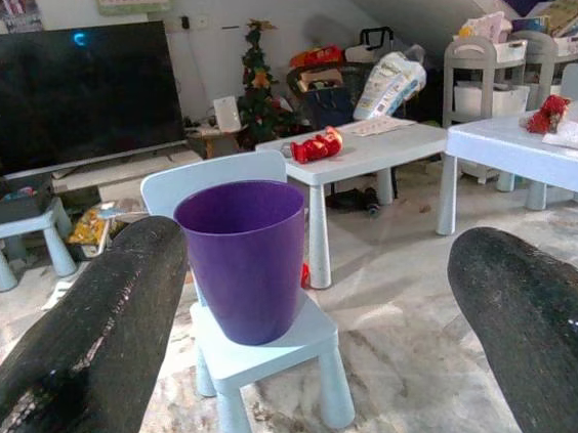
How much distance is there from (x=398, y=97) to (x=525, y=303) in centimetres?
210.0

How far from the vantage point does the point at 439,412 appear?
1031 millimetres

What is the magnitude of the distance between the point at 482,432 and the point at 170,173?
939 millimetres

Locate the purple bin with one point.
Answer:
[244, 257]

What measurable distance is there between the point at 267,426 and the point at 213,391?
0.181 meters

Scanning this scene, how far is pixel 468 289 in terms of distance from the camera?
94 mm

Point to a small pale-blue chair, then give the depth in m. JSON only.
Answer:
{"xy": [286, 355], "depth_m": 0.877}

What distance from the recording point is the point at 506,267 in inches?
3.16

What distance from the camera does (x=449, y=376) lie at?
1122 mm

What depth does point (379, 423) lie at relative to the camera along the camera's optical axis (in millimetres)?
1018

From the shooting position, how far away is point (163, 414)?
1113 millimetres

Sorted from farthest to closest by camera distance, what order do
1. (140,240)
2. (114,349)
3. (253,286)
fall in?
(253,286) → (140,240) → (114,349)

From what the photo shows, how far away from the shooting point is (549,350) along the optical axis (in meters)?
0.068

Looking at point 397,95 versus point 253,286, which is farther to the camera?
point 397,95

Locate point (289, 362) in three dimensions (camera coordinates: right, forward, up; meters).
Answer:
(0.000, 0.885, -0.308)

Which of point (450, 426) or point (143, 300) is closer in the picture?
point (143, 300)

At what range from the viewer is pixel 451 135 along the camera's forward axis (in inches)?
26.41

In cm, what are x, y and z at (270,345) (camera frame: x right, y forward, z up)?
(-4.1, 90.2, -27.7)

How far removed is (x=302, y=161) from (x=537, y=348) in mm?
1413
